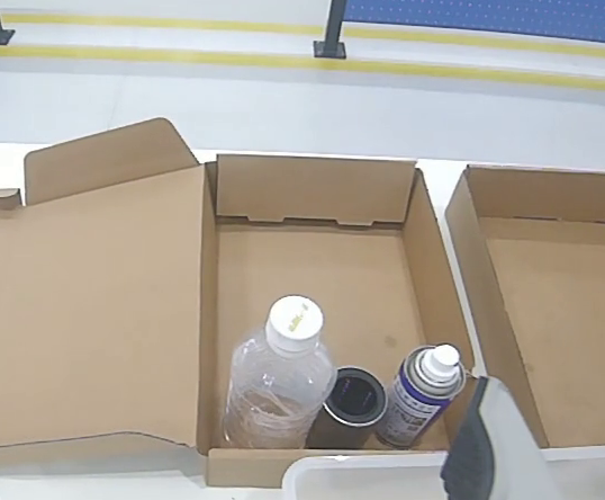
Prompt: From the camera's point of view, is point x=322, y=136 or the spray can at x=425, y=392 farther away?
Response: point x=322, y=136

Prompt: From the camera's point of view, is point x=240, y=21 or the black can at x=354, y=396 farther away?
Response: point x=240, y=21

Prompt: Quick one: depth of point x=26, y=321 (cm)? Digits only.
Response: 45.7

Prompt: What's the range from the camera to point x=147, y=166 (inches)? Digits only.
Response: 21.9

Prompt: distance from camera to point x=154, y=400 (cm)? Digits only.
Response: 37.9

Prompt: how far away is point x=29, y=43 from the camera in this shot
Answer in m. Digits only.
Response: 2.366

